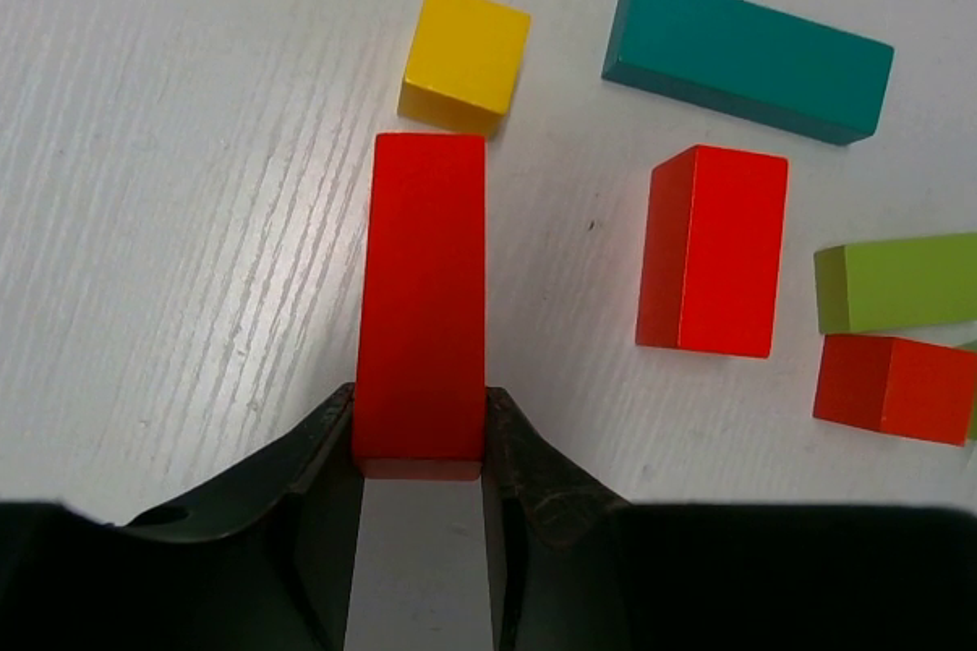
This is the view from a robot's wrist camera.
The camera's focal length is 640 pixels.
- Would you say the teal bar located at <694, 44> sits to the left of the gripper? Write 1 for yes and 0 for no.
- 0
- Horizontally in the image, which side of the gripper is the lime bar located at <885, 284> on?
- right
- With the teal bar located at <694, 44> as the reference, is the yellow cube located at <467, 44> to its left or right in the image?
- left
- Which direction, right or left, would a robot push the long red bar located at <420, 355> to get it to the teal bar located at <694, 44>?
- right
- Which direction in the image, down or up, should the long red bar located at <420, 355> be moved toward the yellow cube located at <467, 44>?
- up
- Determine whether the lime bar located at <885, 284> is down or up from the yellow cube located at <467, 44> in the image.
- down
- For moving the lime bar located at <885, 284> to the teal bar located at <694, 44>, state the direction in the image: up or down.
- up
